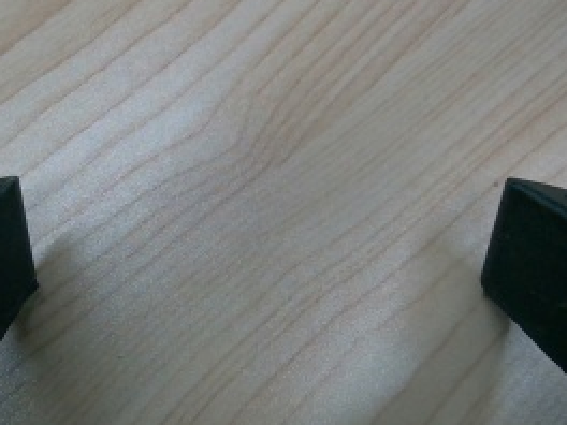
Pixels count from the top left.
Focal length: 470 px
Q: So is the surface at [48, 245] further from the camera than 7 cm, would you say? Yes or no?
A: yes
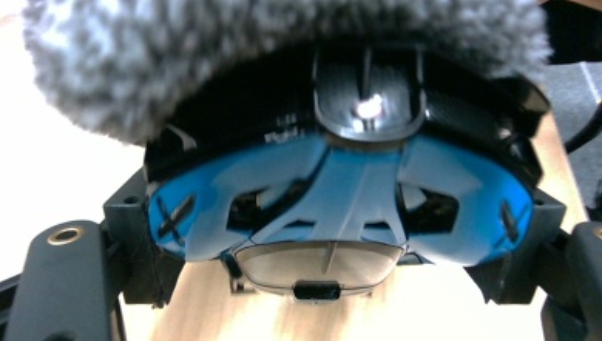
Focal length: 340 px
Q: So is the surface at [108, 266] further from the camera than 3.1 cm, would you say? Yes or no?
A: yes
